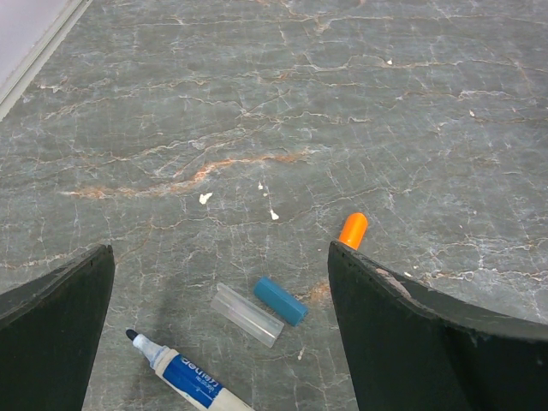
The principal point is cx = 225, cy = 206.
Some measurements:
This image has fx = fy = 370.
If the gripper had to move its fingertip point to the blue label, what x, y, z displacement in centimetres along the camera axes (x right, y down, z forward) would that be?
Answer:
(-1.6, 6.3, 2.6)
